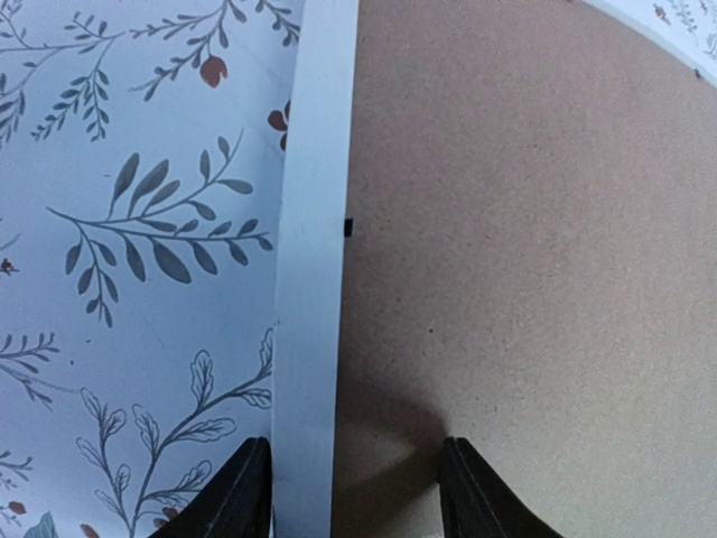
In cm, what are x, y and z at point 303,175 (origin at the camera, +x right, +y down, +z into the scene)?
(-1.3, -2.1, 9.0)

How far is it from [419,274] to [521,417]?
55mm

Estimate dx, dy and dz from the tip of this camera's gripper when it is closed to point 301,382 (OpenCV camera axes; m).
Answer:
(-0.013, -0.023, -0.006)

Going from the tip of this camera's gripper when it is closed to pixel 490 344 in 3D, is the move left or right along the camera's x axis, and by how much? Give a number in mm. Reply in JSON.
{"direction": "right", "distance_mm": 37}

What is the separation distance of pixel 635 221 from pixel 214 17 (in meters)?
0.157

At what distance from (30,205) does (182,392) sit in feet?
0.237

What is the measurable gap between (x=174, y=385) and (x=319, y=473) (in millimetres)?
45

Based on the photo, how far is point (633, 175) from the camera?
11.0cm

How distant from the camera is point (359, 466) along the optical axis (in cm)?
9.3

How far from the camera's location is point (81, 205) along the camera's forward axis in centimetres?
8.8

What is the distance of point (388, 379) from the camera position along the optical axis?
0.095m

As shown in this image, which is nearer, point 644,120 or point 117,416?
point 117,416

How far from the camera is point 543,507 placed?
10.3 centimetres

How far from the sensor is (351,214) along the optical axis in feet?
0.312

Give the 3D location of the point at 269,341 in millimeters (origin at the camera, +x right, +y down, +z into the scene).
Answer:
(-23, 20, 97)

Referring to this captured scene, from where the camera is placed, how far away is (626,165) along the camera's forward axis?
0.110 metres

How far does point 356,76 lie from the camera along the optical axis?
0.311 feet

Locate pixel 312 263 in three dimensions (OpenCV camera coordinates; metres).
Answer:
(-0.010, 0.000, 0.090)

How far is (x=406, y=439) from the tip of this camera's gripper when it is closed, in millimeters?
14

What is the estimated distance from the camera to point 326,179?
91 millimetres

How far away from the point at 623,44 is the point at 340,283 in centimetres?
15.2

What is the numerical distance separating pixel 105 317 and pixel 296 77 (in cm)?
8.3

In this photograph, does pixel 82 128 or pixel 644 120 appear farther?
pixel 644 120

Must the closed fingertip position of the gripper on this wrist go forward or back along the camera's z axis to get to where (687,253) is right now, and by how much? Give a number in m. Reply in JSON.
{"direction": "forward", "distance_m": 0.023}

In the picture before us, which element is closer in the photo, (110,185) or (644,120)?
(110,185)
